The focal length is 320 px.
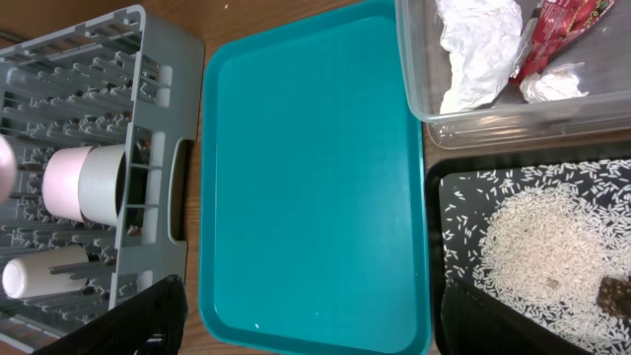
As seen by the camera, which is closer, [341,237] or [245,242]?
[341,237]

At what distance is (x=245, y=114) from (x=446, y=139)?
0.267 meters

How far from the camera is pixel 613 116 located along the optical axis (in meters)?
0.261

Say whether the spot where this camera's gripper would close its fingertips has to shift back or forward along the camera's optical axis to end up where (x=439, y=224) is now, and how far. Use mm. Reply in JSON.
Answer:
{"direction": "forward", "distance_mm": 233}

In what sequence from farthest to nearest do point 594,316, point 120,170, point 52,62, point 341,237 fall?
point 52,62 → point 120,170 → point 341,237 → point 594,316

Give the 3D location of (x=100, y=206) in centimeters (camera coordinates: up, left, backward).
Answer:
(-3.8, 26.6, -39.7)

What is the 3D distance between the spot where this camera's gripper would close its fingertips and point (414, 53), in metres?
0.243

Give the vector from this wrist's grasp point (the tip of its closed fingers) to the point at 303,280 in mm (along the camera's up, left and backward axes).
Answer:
(-92, 11, -293)

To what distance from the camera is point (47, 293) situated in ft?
1.575

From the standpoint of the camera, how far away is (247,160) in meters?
0.443

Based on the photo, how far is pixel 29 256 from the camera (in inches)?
18.44

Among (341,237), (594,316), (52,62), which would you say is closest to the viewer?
(594,316)

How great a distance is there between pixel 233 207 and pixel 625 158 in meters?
0.420

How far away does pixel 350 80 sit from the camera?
0.389 meters

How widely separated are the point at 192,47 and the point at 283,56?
0.155 m

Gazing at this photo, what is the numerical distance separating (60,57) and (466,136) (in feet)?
2.256

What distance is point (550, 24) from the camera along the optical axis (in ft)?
0.922

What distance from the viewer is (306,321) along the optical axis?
380mm

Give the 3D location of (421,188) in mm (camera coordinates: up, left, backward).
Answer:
(-13, -113, -333)

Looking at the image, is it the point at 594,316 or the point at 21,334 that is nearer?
the point at 594,316

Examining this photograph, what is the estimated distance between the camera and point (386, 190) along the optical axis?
356 mm

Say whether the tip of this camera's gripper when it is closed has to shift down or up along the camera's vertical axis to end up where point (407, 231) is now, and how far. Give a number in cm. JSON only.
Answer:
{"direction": "down", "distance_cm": 2.4}

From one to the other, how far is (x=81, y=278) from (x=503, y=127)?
61.2 centimetres

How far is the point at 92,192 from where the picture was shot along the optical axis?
401 millimetres

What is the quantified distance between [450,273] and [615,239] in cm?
13.6

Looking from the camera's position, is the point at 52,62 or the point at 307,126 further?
the point at 52,62

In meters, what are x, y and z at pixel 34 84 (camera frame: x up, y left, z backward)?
(0.189, 0.572, -0.650)
